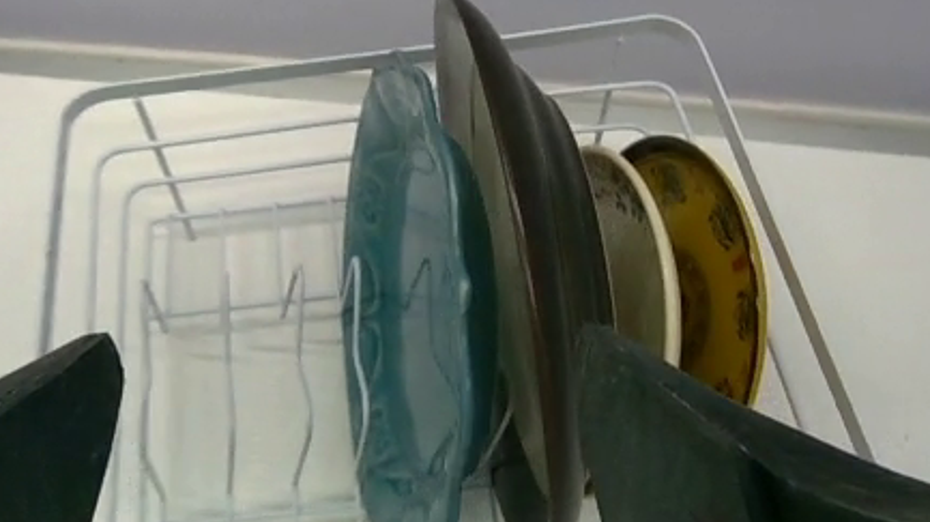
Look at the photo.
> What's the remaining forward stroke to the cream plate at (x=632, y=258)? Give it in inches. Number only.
4.7
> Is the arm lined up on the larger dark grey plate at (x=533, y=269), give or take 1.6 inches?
No.
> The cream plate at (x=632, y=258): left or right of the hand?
right
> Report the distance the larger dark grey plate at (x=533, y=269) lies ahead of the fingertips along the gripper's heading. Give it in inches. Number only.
2.4
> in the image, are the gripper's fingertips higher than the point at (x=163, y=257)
No.
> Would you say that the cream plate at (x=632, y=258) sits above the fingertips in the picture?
Yes.
